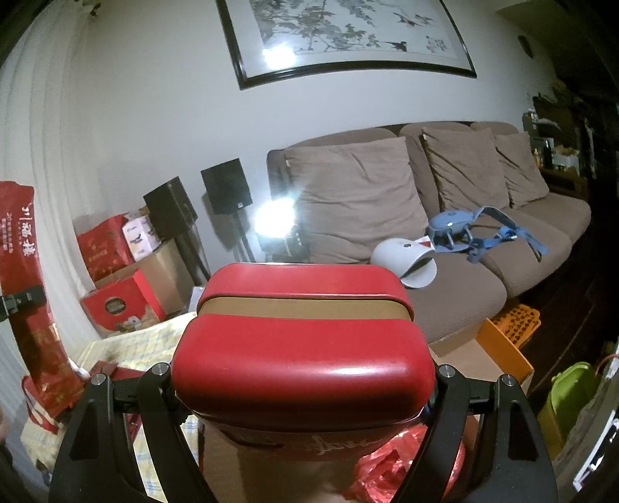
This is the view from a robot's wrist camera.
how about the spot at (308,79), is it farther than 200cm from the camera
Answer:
Nope
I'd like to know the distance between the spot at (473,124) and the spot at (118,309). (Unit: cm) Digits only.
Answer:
205.3
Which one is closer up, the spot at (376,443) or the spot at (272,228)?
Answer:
spot at (376,443)
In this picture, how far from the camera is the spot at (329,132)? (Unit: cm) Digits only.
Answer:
107.8
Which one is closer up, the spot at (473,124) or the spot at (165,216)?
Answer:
spot at (165,216)
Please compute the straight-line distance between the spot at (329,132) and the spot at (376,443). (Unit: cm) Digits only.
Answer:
123.3
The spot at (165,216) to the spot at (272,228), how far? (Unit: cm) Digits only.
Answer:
50.6
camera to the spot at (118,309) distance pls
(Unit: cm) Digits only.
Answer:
70.9
